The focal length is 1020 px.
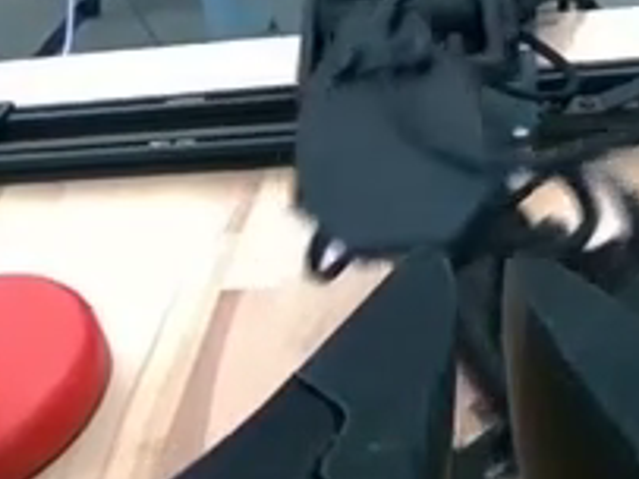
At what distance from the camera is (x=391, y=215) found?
0.996ft

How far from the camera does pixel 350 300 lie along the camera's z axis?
0.55 metres

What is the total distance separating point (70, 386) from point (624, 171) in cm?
32.7

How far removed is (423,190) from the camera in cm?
30.4

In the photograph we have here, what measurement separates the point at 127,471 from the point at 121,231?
191mm

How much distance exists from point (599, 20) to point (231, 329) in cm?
37.4

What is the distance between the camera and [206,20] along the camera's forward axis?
2554 millimetres

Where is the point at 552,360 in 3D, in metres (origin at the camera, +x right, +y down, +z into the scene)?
(0.019, 0.010, 0.084)

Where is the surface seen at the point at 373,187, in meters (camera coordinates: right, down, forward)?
(0.017, -0.016, 0.306)

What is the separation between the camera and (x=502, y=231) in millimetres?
328

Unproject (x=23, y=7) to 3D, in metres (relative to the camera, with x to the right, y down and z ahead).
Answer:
(-0.897, -0.709, 3.112)

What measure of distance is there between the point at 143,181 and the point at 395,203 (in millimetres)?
403

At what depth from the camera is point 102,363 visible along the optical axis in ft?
1.75

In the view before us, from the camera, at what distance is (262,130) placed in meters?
0.68

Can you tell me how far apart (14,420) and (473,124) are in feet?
0.94

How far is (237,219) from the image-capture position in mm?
629

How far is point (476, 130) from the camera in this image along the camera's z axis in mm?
301
